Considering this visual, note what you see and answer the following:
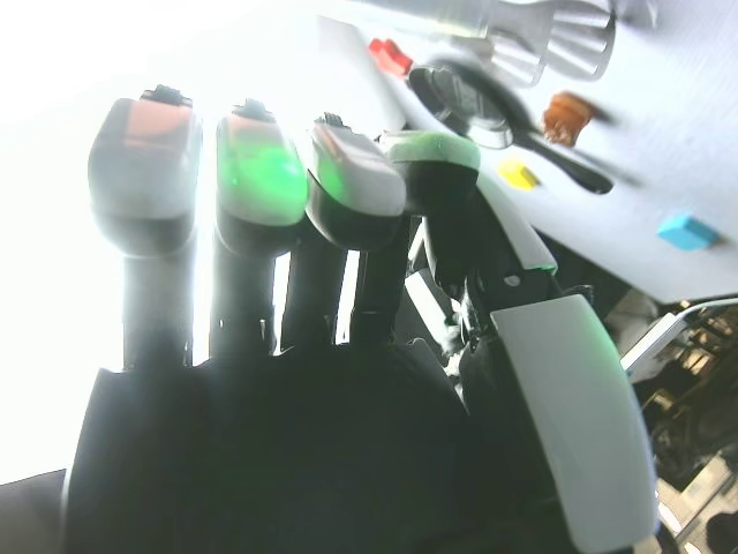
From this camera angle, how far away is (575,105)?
0.333 m

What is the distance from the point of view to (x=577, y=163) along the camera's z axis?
0.416 metres

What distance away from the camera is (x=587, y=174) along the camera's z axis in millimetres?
422

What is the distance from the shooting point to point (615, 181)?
0.398m
